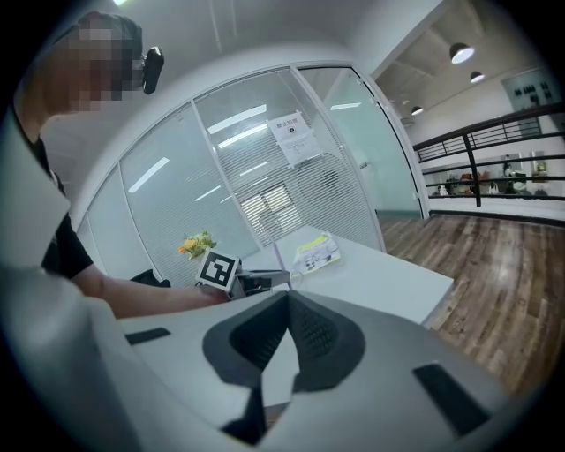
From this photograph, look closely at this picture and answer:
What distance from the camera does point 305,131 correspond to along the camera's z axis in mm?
1042

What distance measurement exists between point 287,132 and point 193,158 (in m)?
0.845

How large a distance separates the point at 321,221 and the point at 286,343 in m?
1.013

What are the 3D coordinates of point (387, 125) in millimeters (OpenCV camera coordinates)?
(1281, -1254, 1202)

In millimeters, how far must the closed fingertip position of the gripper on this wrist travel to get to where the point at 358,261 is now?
350

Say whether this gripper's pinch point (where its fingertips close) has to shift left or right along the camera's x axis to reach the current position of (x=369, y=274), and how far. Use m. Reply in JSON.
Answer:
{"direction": "right", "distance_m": 0.220}

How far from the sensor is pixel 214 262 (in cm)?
21.4

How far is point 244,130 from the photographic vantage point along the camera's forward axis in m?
0.977

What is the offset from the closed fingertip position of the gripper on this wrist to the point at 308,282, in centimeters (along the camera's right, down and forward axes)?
(7.7, 12.8, 28.3)

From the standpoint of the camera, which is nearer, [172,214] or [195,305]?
[195,305]

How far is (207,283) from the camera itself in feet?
0.659

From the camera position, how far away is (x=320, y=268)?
1.387 ft

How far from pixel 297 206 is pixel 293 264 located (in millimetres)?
654

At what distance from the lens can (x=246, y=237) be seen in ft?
3.530

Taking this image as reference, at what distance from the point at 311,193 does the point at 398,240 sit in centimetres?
129.0

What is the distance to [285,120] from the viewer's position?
1008 mm

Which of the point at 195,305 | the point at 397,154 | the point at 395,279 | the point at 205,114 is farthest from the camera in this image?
the point at 397,154

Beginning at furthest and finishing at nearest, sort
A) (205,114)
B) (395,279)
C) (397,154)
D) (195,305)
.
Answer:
(397,154) > (205,114) > (395,279) > (195,305)

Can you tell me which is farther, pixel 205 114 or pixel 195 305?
pixel 205 114

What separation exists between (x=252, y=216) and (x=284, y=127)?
0.834 metres

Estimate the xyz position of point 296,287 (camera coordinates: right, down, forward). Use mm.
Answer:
(33, 201, 401)

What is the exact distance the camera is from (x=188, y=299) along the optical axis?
0.196 metres

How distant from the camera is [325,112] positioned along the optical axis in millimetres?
1042

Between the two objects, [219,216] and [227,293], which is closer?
[227,293]

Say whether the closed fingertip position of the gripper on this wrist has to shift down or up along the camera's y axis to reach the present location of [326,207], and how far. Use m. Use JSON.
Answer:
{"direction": "up", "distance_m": 0.209}

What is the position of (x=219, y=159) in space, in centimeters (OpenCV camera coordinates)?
(-55.7, -54.7, 97.8)

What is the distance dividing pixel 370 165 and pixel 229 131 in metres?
1.910
